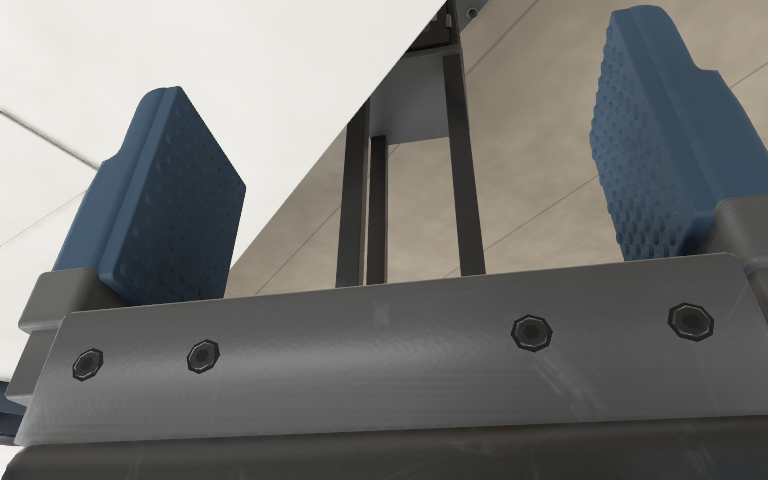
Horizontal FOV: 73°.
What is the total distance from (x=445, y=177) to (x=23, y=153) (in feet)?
4.294

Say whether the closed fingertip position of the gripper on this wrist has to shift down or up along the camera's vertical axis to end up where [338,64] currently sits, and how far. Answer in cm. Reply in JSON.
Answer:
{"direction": "up", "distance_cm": 9.8}

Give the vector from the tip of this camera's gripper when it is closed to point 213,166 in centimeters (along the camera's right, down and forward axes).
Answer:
(-4.6, 1.2, 0.4)

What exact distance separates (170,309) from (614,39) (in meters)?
0.097

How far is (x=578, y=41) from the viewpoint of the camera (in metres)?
1.243

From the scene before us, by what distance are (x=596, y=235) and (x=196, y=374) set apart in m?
2.012

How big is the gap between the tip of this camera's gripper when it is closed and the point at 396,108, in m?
0.722

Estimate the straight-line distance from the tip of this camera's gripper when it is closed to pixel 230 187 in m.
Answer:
0.049

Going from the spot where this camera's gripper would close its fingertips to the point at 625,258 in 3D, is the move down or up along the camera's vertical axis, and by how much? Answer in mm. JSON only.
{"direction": "down", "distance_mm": 35}

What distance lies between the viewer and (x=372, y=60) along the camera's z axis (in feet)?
1.238

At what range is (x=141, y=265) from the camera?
0.328ft

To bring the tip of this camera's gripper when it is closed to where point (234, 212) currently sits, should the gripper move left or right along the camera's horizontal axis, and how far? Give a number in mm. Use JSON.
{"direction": "left", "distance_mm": 44}

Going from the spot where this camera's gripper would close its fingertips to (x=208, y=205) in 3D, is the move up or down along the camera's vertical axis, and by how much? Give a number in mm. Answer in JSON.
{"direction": "down", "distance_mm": 23}

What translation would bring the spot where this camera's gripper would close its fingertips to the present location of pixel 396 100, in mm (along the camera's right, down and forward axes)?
(17, -189, 686)

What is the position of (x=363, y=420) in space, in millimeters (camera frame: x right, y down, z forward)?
(-2, 21, 61)

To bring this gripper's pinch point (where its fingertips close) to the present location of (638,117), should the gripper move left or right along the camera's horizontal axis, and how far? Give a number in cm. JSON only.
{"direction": "right", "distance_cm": 4.4}

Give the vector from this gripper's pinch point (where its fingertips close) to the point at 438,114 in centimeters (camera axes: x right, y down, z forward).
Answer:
(8.5, -17.2, 70.9)

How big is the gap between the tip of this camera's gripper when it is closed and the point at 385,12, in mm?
250

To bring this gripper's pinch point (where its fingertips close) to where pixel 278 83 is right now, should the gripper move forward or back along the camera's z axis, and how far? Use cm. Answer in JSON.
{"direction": "forward", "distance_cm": 26.8}

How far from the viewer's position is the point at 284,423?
62 mm
